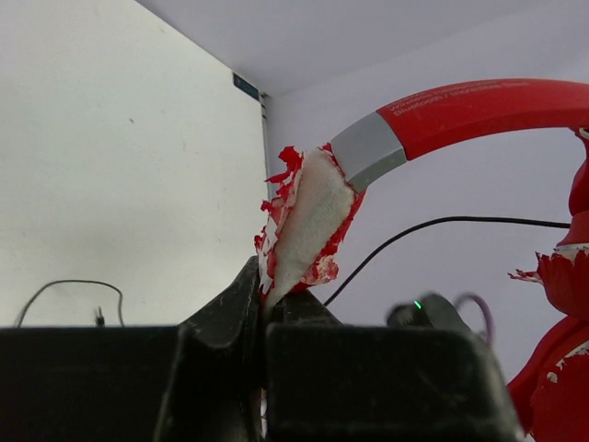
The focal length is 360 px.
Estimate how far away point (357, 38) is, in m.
0.762
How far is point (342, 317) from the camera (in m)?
0.860
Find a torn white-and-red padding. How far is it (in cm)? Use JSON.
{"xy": [314, 207], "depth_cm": 8.6}
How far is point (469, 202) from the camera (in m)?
0.745
